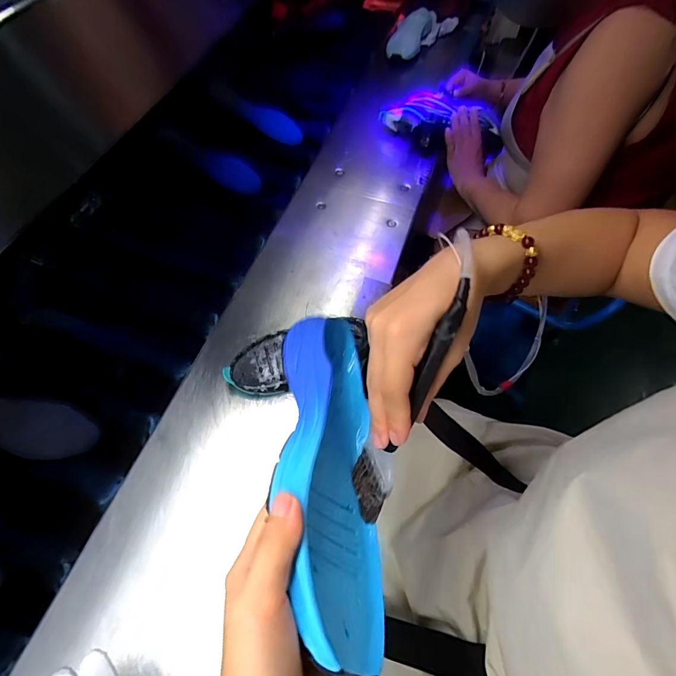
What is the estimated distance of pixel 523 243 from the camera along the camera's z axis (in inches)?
10.66

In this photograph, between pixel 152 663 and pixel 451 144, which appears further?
pixel 451 144

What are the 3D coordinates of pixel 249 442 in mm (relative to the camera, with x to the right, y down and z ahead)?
(-121, 142, 522)

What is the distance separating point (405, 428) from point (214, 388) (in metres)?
0.38

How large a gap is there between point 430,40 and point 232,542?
4.603 feet

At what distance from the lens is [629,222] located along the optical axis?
0.31 m

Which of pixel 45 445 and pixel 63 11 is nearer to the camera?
pixel 45 445

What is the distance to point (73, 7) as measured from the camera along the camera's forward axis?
64.9 cm

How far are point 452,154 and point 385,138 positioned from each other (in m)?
0.16

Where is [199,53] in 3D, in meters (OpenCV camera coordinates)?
(-0.292, -0.599, 0.811)

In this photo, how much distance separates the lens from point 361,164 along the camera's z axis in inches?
33.42

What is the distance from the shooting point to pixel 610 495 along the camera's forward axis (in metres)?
0.21

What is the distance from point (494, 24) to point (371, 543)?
1613 millimetres

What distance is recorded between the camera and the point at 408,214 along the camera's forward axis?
76.5cm

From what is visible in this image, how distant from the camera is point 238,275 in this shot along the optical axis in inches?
28.26

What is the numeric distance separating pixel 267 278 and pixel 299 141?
0.47 meters

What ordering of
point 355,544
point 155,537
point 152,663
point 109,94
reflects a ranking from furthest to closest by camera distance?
1. point 109,94
2. point 155,537
3. point 152,663
4. point 355,544

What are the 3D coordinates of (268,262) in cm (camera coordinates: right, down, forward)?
(-12.1, -13.1, 66.5)

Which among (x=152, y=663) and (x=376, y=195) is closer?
(x=152, y=663)

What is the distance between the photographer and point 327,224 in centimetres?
72.7

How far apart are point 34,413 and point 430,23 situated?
142.3 centimetres

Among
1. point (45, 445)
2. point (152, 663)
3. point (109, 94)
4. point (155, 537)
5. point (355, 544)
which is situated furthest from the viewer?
point (109, 94)

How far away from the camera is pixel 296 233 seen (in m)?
0.71
